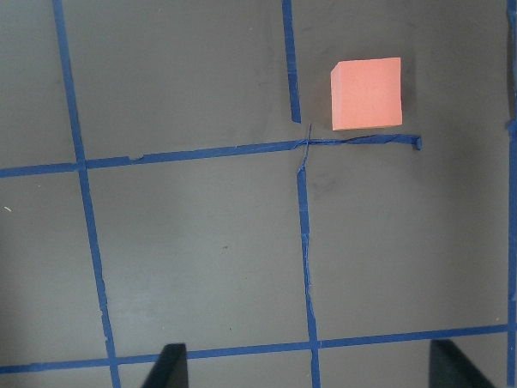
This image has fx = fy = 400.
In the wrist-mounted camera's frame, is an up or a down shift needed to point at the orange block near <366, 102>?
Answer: Up
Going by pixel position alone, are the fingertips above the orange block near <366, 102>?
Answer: No
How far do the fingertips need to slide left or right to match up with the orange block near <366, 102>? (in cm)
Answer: 7.2 cm to the right
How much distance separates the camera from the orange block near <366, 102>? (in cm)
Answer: ~37.8 cm
